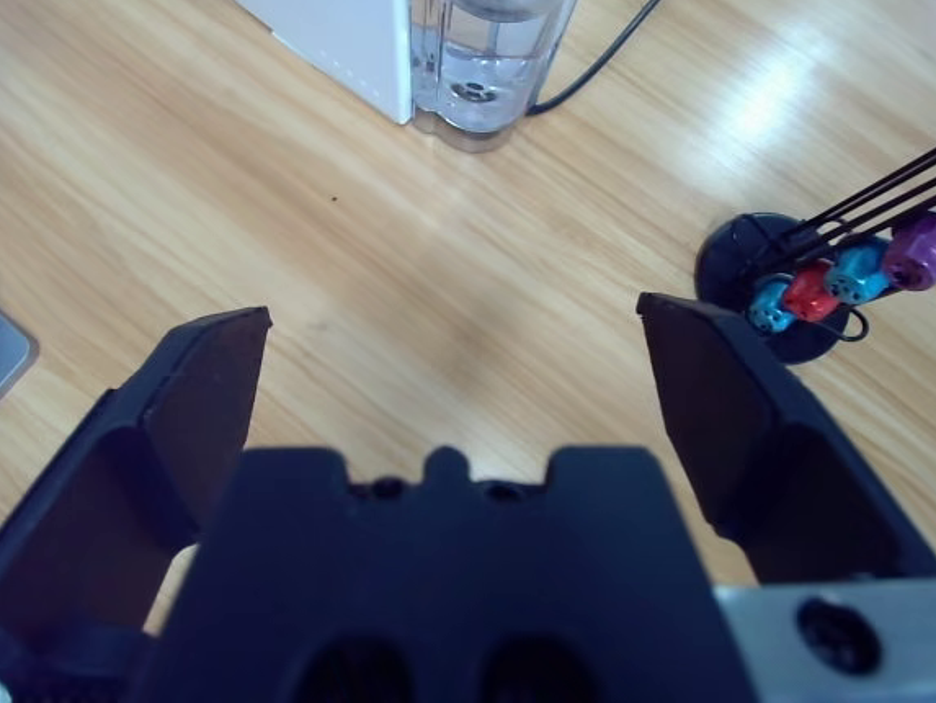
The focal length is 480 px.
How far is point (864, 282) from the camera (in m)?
0.236
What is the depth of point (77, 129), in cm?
33.9
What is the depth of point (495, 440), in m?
0.313
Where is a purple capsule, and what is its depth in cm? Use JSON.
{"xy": [918, 257], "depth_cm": 20.9}
